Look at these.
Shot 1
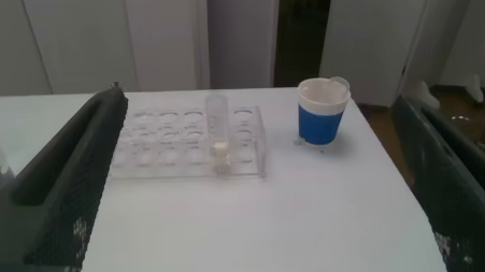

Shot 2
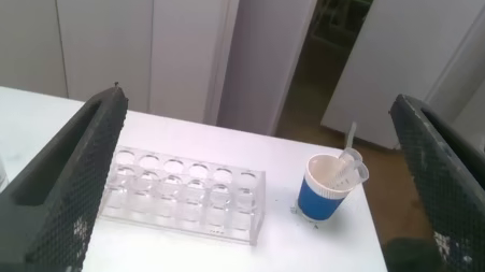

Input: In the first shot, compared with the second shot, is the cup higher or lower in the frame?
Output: higher
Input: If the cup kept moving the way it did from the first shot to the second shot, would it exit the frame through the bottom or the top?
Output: the bottom
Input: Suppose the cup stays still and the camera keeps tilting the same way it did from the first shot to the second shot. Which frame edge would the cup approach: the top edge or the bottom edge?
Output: the bottom edge
